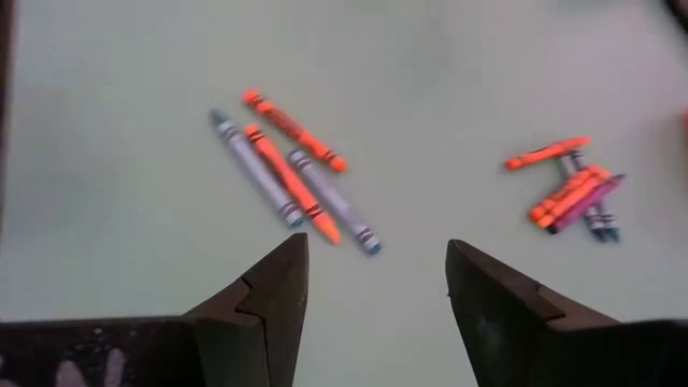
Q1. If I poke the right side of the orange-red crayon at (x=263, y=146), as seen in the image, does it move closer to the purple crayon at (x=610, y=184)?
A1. no

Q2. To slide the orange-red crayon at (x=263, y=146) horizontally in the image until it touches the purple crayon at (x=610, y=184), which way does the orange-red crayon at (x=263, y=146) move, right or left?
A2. right

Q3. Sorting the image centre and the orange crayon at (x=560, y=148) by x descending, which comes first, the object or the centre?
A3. the object

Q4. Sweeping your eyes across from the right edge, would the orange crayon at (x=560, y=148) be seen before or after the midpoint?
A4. before

